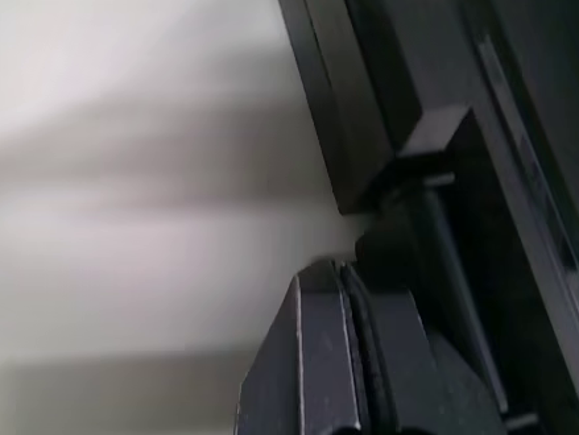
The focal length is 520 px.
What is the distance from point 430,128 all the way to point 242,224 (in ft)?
0.14

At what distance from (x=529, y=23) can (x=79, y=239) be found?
0.08m

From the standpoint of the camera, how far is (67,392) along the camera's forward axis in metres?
0.09

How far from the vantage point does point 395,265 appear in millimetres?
86

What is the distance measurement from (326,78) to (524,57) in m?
0.03

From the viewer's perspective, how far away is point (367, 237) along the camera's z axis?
9.7 centimetres

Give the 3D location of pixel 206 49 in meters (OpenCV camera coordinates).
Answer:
(-0.018, -0.037, 0.115)

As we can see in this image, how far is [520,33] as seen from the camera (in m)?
0.08

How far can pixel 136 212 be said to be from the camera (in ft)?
0.32

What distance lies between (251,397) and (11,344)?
1.96 inches

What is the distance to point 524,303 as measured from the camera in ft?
0.23

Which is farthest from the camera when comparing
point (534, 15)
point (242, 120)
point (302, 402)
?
point (242, 120)

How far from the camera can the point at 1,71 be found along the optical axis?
10.3 centimetres

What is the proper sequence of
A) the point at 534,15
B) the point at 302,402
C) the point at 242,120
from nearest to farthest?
1. the point at 302,402
2. the point at 534,15
3. the point at 242,120

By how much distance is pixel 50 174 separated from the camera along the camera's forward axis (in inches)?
3.85

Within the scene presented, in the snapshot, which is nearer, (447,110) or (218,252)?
(447,110)

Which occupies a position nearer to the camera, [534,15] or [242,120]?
[534,15]

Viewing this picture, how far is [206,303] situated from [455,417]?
1.97 inches

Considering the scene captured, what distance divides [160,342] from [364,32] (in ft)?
0.20

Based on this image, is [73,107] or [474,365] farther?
[73,107]

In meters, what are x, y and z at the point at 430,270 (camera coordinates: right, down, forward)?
(0.021, 0.008, 0.078)

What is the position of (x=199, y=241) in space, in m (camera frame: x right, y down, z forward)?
(-0.017, 0.005, 0.099)

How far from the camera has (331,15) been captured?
0.293 feet
